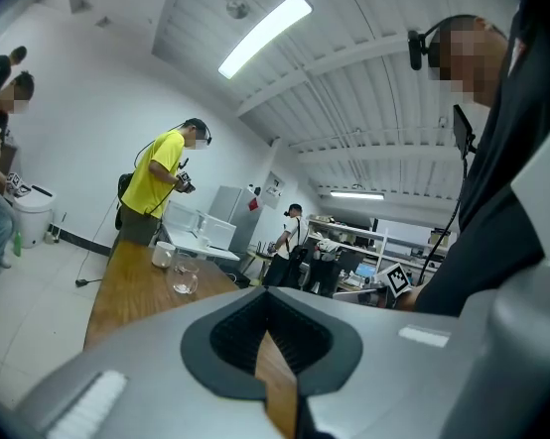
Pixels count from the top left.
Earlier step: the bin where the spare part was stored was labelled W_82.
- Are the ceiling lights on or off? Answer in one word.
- On
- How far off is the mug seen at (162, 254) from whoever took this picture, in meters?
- about 0.54 metres
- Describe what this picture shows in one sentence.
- A wide-angle view from a gripper shows a wooden table with a white cup and a clear glass on it, in a room with several people.
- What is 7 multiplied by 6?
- 7 multiplied by 6 is 42.
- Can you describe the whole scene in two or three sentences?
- The photo shows a white-walled room with a ribbed ceiling and bright lights, seen over the grey body of a gripper. A wooden table holds a white cup and a clear glass, and a person in a yellow shirt stands beside it. Other people are around the room, with shelves full of items at the back.
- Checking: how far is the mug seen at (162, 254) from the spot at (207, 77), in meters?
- about 2.56 metres
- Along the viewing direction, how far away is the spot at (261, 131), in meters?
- about 2.57 metres
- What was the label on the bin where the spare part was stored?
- It was W_82.
